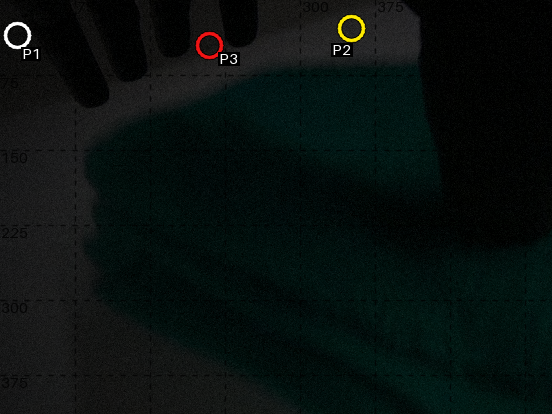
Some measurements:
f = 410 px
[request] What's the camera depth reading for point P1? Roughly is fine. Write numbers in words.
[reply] Fifty-two centimetres
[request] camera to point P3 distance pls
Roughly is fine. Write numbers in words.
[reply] Sixty-six centimetres
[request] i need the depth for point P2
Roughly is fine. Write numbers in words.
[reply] Sixty-nine centimetres
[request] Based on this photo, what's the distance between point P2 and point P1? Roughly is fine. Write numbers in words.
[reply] Fifty centimetres
